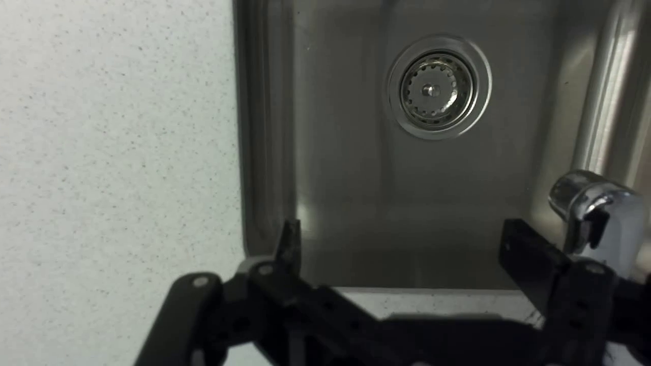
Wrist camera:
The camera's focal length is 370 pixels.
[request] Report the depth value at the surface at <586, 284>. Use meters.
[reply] 0.104 meters
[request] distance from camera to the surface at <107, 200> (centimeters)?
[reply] 29.4 centimeters
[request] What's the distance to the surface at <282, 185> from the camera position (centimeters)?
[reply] 43.3 centimeters
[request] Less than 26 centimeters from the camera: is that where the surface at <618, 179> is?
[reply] no
